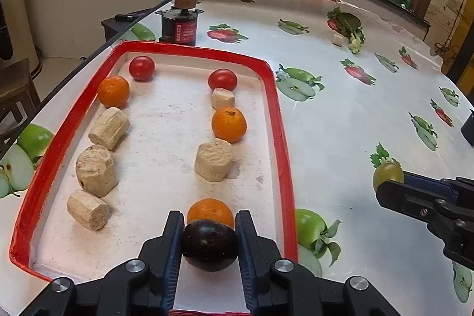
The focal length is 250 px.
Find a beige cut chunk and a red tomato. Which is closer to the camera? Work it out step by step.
Beige cut chunk: pixel (214, 159), depth ≈ 20.1 cm
Red tomato: pixel (222, 79), depth ≈ 28.1 cm
Comparison: 20.1 < 28.1
Answer: beige cut chunk
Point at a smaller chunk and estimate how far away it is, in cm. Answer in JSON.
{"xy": [223, 98], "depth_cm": 26.8}
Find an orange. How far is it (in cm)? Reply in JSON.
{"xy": [211, 211], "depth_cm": 17.0}
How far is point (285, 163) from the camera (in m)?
0.211
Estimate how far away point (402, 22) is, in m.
1.013
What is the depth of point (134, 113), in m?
0.264
